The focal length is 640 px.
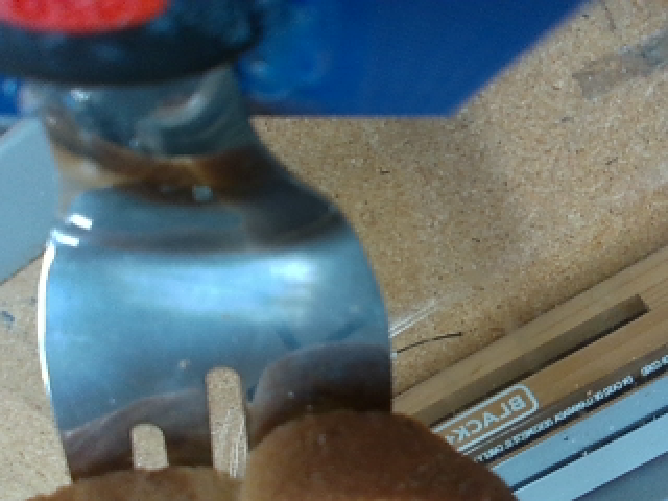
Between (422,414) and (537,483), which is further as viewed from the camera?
(422,414)

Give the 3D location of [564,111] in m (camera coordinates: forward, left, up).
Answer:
(0.206, -0.071, 0.044)

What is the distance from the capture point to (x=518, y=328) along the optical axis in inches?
9.85

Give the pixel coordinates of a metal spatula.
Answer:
(209, 314)

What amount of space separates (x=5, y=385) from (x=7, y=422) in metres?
0.019

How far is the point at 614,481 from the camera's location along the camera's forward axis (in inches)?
7.63

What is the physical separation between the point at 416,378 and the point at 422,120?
0.361 ft

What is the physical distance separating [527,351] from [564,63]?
4.14 inches

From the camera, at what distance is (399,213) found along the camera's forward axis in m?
0.219

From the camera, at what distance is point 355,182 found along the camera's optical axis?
211 millimetres

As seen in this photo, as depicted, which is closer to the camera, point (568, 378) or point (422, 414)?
point (568, 378)

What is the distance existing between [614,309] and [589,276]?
0.016 metres

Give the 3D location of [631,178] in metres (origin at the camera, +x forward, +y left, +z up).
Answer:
(0.221, -0.099, 0.024)

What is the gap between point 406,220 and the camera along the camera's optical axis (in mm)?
220

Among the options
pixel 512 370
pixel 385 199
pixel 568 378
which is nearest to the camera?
pixel 568 378

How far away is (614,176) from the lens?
22.0cm

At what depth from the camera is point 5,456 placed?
0.838 feet

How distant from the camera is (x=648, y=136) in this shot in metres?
0.214
